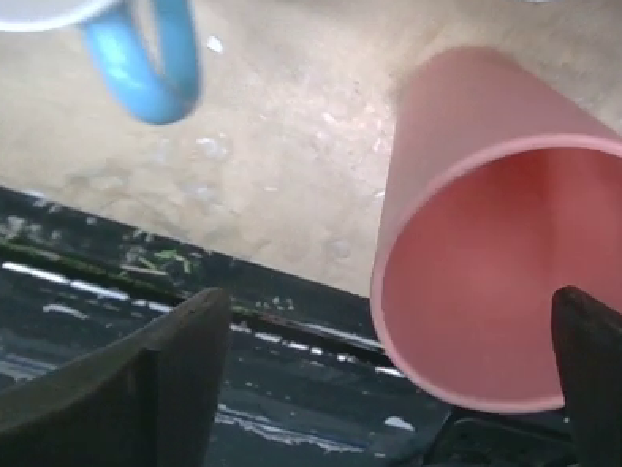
Input: Need the farther of the spot at (299,68) and the spot at (288,375) from the camera. Answer in a sentence.
Output: When the spot at (299,68) and the spot at (288,375) are compared by camera distance, the farther is the spot at (288,375).
Input: Distance of the spot at (377,355) from the lens, in mm? Answer in a sentence.
Output: The spot at (377,355) appears at a camera distance of 340 mm.
Input: Which is the more distant of the spot at (261,428) and the spot at (592,282)? Answer in a sentence.
Output: Depth comparison of the spot at (261,428) and the spot at (592,282): the farther is the spot at (261,428).
Input: What distance separates the spot at (160,312) from the camera, in mm? Use a full sentence.
Output: The camera's distance to the spot at (160,312) comes out to 328 mm.
Input: The spot at (133,236) closer than 200 mm to the lens? (Y/N)
Output: N
